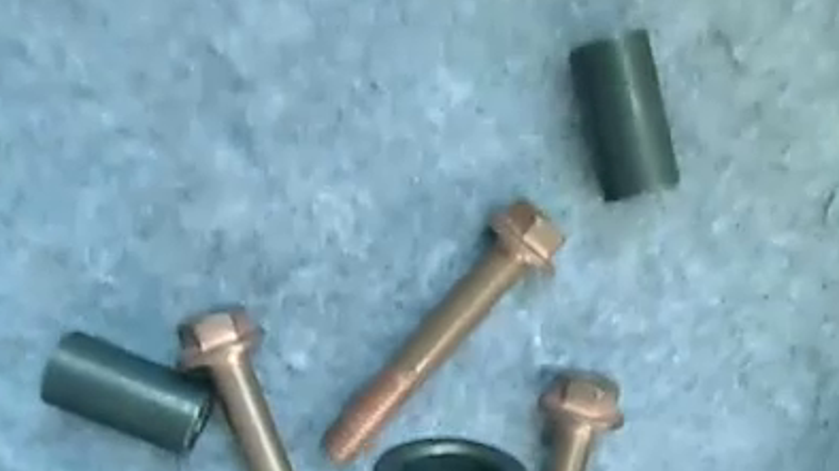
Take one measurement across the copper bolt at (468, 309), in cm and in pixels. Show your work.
Physical size ≈ 7.1 cm
Edges: (359, 453), (542, 214)
Apparent size = sqrt((542 - 359)^2 + (453 - 214)^2) = 301 px
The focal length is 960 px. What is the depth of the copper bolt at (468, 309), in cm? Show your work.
Depth = focal length * physical size / apparent size = 960 * 7.1 / 301 = 22.6 cm
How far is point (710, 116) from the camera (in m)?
0.224
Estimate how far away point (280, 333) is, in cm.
22.7
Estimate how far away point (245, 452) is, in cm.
22.4
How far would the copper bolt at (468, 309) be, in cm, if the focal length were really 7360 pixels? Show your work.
Depth = focal length * physical size / apparent size = 7360 * 7.1 / 301 = 173.6 cm
